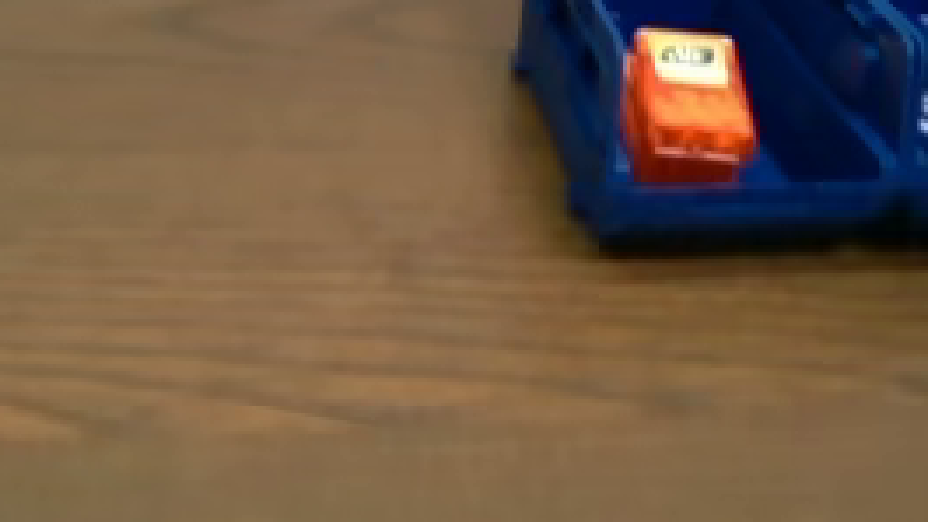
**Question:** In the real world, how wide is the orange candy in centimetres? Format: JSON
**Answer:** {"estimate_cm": 4.1}

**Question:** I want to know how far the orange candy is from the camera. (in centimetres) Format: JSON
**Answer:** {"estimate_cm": 37.9}

